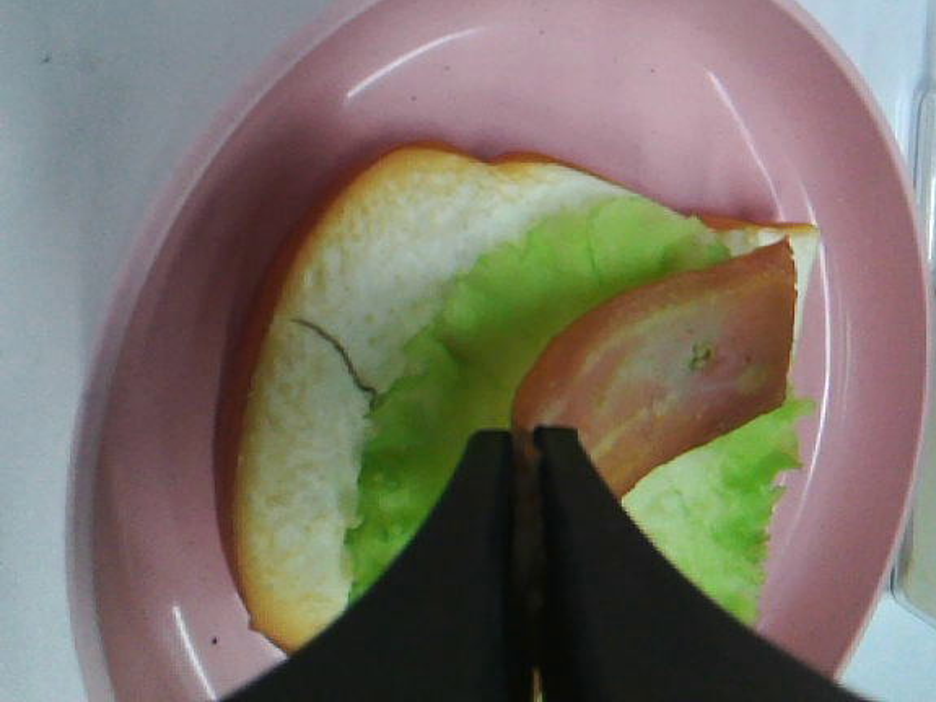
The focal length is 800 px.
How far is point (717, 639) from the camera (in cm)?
6.7
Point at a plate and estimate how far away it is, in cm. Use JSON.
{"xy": [624, 51], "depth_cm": 17.9}
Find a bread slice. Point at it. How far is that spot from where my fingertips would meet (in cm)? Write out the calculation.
Where the fingertips would meet: at (517, 486), depth ≈ 12.1 cm
Bread slice: at (360, 282), depth ≈ 13.8 cm
Forward = object depth - fingertip depth = 13.8 - 12.1 = 1.7 cm
Right of the fingertips ≈ -2.7 cm
Down from the fingertips ≈ -3.0 cm
Straight-line distance = √(forward² + right² + down²) = √(1.7² + (-2.7)² + (-3.0)²) = 4.4 cm
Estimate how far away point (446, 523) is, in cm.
8.9
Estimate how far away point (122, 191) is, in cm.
14.1
